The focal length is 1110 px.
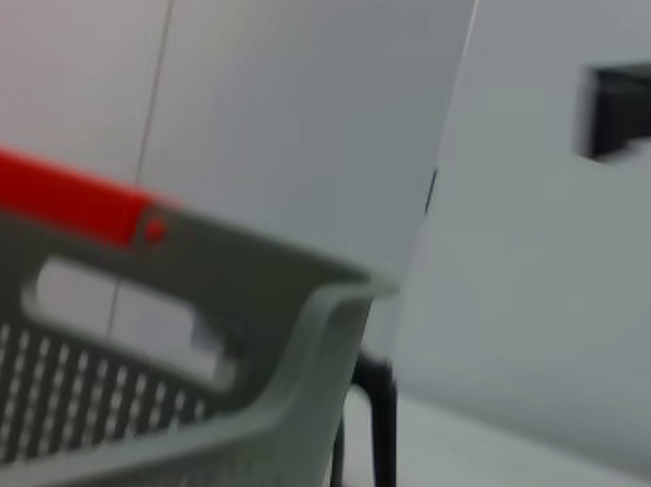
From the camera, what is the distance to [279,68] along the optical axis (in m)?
0.76

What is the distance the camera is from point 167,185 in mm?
692

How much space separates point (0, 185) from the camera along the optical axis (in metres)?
0.48

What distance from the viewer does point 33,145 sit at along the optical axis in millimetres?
595

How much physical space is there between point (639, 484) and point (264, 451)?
2.105 ft

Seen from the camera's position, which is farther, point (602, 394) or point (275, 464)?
point (602, 394)

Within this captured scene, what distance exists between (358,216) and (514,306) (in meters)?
0.18

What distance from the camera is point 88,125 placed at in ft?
2.05

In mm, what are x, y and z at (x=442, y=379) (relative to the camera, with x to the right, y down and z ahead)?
(108, 126, 1018)

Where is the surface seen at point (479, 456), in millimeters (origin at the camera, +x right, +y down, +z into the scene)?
(121, 169, 870)

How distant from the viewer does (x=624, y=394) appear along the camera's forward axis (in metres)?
0.95

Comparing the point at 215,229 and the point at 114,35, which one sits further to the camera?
the point at 114,35

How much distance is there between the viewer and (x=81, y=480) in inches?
9.70

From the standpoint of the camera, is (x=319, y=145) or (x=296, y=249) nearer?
(x=296, y=249)

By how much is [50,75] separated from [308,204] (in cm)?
28.4

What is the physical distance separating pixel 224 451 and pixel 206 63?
1.403 feet

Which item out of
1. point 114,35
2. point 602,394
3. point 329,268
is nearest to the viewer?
point 329,268

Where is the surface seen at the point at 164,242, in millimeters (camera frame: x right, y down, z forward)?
(-64, 0, 451)

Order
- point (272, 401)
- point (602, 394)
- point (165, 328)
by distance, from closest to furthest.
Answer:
1. point (272, 401)
2. point (165, 328)
3. point (602, 394)

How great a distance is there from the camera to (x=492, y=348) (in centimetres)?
99.7

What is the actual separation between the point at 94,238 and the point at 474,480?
1.431 ft

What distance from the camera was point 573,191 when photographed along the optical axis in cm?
96.1

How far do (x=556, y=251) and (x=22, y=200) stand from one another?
0.59 meters
